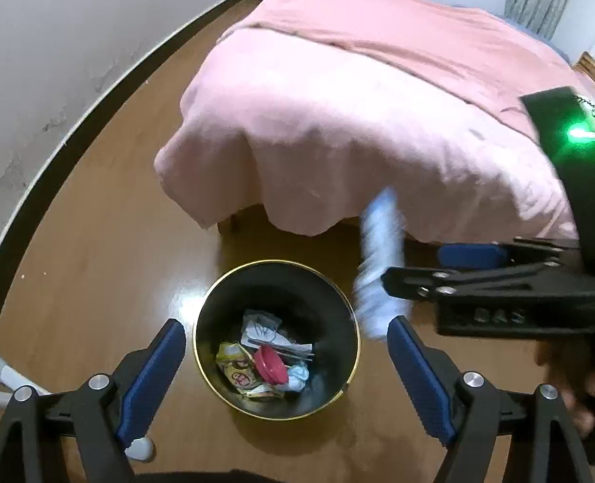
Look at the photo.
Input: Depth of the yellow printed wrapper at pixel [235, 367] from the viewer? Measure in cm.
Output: 51.3 cm
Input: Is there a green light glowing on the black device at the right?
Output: Yes, a bright green light is glowing on it.
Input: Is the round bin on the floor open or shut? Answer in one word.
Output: Open
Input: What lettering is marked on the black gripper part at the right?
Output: The letters "DAS" are marked on it.
